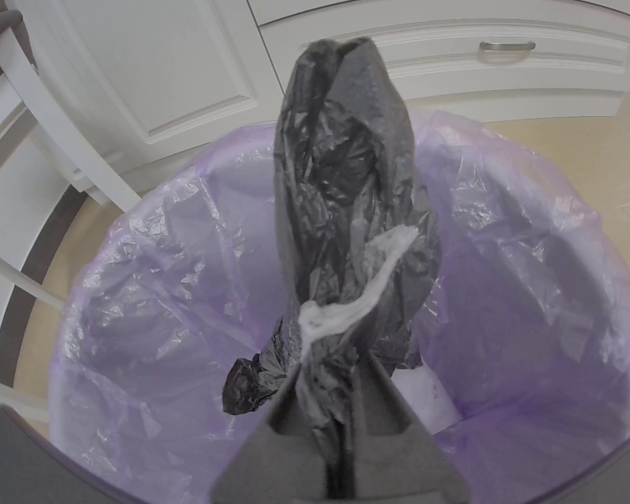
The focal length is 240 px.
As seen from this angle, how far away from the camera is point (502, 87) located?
1.005 feet

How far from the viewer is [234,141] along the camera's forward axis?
0.12m

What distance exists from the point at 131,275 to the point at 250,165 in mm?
90

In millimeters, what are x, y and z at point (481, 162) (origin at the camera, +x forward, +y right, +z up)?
(74, 61, 31)

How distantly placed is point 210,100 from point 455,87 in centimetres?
45.2

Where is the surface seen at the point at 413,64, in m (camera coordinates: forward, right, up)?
(0.306, 0.159, 0.301)

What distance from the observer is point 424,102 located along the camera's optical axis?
0.37 meters

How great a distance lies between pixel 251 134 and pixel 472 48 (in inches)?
16.10

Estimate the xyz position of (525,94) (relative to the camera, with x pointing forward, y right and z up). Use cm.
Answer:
(30.9, 40.8, 29.0)

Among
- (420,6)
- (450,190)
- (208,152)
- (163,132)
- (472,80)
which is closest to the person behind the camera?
(450,190)

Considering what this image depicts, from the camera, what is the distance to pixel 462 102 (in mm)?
355

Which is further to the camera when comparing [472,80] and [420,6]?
[472,80]

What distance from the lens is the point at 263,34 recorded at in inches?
10.98

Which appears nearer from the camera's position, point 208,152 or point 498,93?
point 208,152

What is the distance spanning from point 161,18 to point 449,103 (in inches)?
20.78

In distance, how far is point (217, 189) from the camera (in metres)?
0.13

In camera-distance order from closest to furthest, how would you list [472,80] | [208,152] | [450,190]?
1. [450,190]
2. [208,152]
3. [472,80]

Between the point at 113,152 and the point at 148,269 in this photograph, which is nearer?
the point at 148,269

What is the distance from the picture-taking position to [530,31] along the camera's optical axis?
203mm

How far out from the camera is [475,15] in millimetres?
212

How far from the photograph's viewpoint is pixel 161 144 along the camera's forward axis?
473mm

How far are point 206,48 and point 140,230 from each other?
0.37 metres

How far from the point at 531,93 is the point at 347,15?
1.262ft
